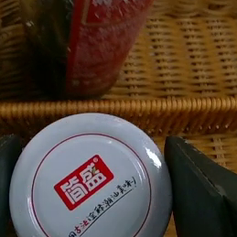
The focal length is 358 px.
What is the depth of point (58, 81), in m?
0.202
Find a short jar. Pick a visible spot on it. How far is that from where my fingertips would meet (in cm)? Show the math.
Where the fingertips would meet: at (91, 144), depth ≈ 14.9 cm
Short jar: at (90, 192), depth ≈ 12.4 cm
Ahead = object depth - fingertip depth = 12.4 - 14.9 = -2.5 cm
Right of the fingertips ≈ 0.0 cm
Down from the fingertips ≈ 1.4 cm
Distance = √(ahead² + right² + down²) = √((-2.5)² + 0.0² + 1.4²) = 2.9 cm
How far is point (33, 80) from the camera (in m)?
0.247
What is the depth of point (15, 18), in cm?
25.4
